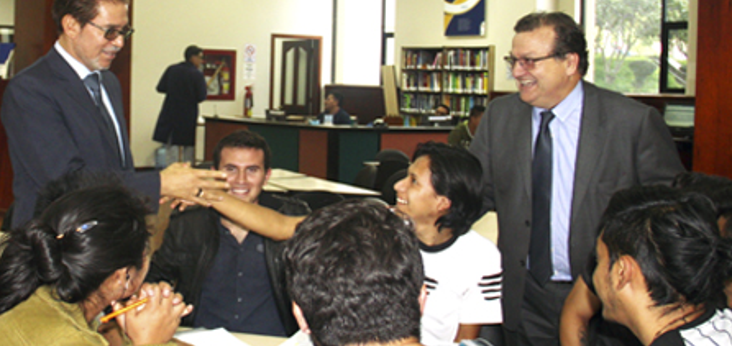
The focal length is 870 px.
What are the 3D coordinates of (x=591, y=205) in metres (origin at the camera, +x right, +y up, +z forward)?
(0.71, -0.10, 2.79)

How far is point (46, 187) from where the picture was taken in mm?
2195

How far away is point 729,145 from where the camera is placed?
2945 millimetres

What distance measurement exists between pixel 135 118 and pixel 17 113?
11419 millimetres

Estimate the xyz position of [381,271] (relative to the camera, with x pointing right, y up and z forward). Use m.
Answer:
(0.02, -0.15, 1.30)

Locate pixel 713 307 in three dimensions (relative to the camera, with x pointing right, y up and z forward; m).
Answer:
(0.62, -0.24, 1.61)

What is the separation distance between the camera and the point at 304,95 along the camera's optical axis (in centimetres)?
1499

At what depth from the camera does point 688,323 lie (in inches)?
61.6

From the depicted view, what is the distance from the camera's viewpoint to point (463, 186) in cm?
271

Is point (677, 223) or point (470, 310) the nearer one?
point (677, 223)

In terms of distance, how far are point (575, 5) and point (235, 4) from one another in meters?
5.61

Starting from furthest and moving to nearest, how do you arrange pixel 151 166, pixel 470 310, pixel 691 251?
pixel 151 166 → pixel 470 310 → pixel 691 251

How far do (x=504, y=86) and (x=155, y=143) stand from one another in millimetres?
5506

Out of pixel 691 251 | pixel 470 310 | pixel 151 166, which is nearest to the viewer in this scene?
pixel 691 251

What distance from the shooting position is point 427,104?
14.1 metres

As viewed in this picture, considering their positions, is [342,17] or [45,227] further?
[342,17]

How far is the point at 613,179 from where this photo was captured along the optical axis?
2809 mm

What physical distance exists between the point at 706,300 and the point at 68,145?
1.82 meters

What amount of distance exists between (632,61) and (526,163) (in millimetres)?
9587

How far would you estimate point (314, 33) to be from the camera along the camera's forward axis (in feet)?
50.5

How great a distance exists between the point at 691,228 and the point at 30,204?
6.23ft

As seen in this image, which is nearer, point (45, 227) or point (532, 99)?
point (45, 227)

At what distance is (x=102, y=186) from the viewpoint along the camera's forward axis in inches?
71.5
